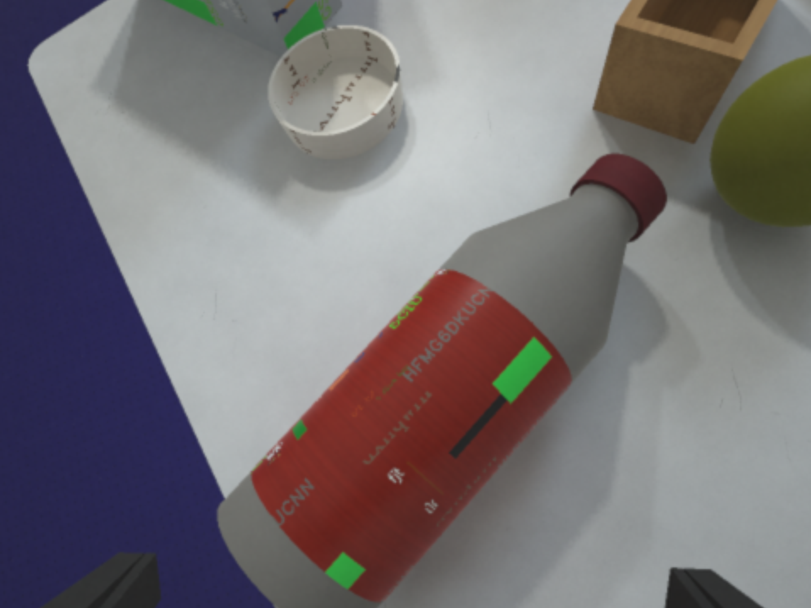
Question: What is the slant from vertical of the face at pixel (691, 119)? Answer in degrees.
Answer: approx. 0°

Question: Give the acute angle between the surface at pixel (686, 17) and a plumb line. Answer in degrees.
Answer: approx. 90°

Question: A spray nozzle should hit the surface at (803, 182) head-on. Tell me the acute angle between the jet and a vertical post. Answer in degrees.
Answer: approx. 65°

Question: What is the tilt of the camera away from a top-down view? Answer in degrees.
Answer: approx. 24°

